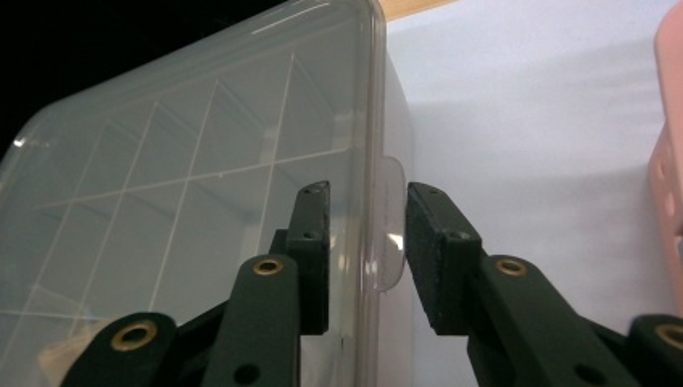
Query: camera to the point at [577, 84] distance pls
[centimeters] Round it. Tell me briefly.
Result: Maybe 18 centimeters.
Query: camera to the point at [216, 152] distance pls
[centimeters] Round it. Tell me briefly.
Result: Maybe 22 centimeters.
Query: camera to the point at [487, 186] distance pls
[centimeters] Round it. Tell me briefly.
Result: Maybe 18 centimeters.
Query: camera to the point at [661, 39] distance pls
[centimeters] Round it. Tell me briefly.
Result: Maybe 9 centimeters.
Query: camera to the point at [540, 153] distance pls
[centimeters] Round it. Tell me briefly.
Result: Maybe 17 centimeters.
Query: camera to the point at [447, 307] distance pls
[centimeters] Round it. Tell me briefly.
Result: Maybe 8 centimeters.
Query: I need the actual distance from the point at [447, 307] to the point at [577, 84], not the on-screen one. [centimeters] Round it. Tell me briefly.
Result: Around 17 centimeters, point to point.
